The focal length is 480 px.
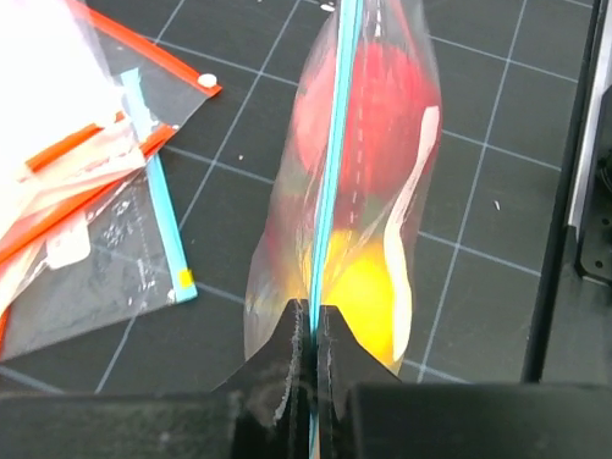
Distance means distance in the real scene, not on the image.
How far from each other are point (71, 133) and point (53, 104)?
0.160 ft

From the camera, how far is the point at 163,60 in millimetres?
455

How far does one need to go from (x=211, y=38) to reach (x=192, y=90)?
6.8 centimetres

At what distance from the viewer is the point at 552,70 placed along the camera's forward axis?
46.1 cm

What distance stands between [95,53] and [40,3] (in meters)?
0.082

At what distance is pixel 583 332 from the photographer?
1.156 ft

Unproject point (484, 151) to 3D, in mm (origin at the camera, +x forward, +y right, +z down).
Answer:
(422, 158, -69)

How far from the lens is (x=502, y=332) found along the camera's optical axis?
357 millimetres

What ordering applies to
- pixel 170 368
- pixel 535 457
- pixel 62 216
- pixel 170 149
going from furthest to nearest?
pixel 170 149 > pixel 62 216 > pixel 170 368 > pixel 535 457

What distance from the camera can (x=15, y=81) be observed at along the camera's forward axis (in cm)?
44.0

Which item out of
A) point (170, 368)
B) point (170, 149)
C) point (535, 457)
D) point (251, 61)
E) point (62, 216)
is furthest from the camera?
point (251, 61)

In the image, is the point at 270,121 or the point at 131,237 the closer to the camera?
the point at 131,237

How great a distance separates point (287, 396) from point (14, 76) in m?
0.477

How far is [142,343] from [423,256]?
226mm

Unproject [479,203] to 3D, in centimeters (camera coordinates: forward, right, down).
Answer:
(40.2, 14.7, -2.2)

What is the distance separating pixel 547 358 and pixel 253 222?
9.85 inches

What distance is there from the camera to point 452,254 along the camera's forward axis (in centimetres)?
38.3

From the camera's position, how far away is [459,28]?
48.1cm

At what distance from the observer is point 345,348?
101 millimetres

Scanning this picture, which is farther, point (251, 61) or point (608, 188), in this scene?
point (251, 61)

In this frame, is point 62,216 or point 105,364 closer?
point 105,364

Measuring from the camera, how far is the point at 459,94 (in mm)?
448

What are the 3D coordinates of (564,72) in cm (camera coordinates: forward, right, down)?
(46.0, 25.1, -15.2)
